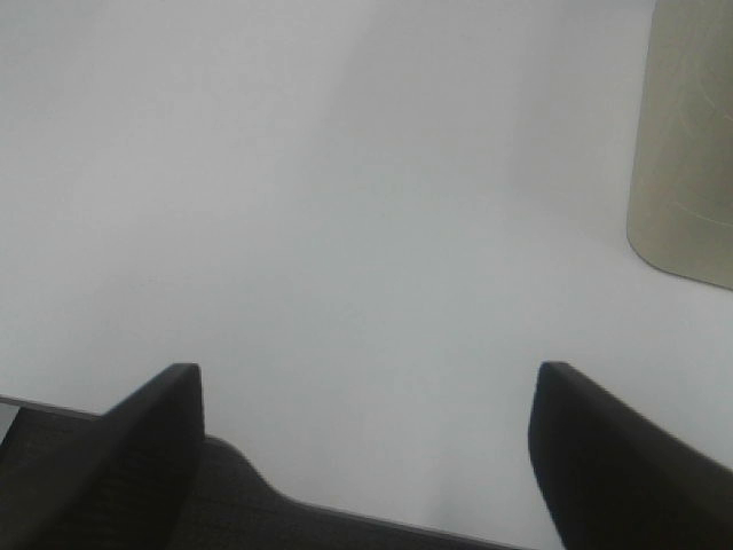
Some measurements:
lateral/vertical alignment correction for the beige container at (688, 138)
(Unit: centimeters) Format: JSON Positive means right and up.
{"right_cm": 17.9, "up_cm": 2.0}

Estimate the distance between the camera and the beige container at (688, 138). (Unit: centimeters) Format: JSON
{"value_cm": 31.5}

